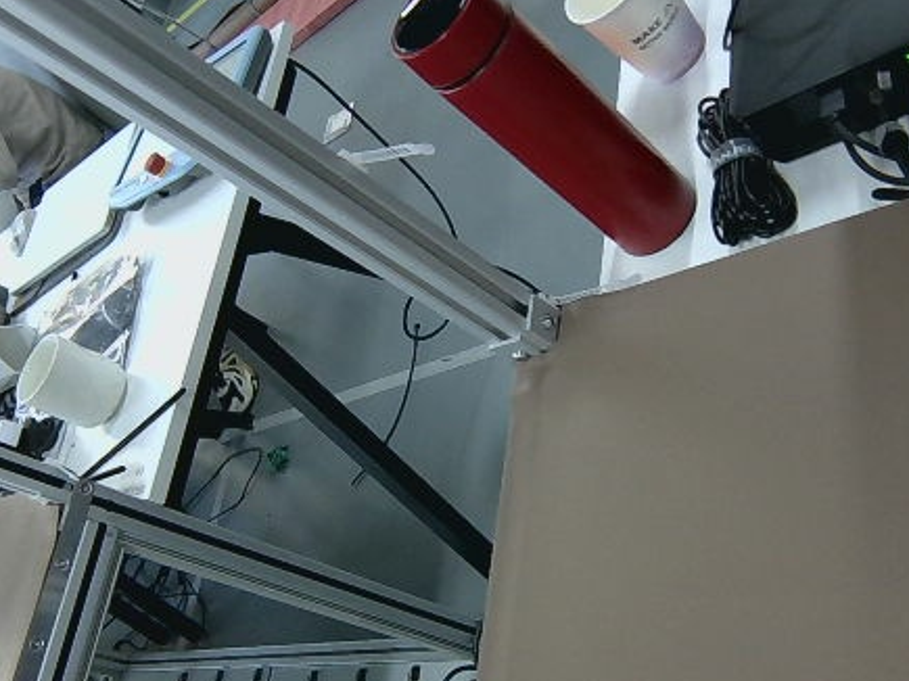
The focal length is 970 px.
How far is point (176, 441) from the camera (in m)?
1.037
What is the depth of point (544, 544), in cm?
55.1
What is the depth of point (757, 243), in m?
0.587
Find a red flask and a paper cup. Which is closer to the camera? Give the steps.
Red flask: at (540, 105), depth ≈ 57.6 cm
Paper cup: at (634, 9), depth ≈ 66.7 cm
Depths: 57.6 < 66.7
Closer to the camera: red flask
